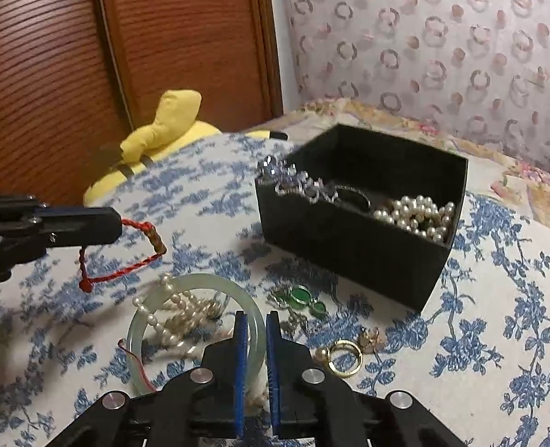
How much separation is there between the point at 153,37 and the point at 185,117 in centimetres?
40.3

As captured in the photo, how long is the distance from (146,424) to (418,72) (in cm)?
213.7

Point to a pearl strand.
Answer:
(418, 214)

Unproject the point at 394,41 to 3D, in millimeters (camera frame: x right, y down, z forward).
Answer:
(835, -1267, 1525)

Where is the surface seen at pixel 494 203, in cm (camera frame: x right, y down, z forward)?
(23.4, -2.7, 23.3)

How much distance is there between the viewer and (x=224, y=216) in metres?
0.25

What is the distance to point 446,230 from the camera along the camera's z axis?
175 mm

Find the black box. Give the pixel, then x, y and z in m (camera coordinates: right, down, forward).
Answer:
(354,240), at (0.046, 0.009, 0.160)

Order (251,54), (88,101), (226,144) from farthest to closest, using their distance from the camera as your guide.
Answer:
1. (251,54)
2. (88,101)
3. (226,144)

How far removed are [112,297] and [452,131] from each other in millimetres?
2147

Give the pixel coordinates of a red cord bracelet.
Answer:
(119, 257)

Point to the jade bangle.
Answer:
[189,332]

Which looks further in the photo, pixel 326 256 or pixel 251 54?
pixel 251 54

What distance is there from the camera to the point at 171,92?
57.5cm

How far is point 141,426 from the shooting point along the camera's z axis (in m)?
0.06

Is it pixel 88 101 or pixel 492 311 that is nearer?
pixel 492 311

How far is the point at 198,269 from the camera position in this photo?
204 millimetres

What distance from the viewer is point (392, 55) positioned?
5.235 ft

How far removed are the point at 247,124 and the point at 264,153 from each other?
0.97m

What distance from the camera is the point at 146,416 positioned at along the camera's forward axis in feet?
0.19

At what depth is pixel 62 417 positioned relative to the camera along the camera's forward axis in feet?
0.35
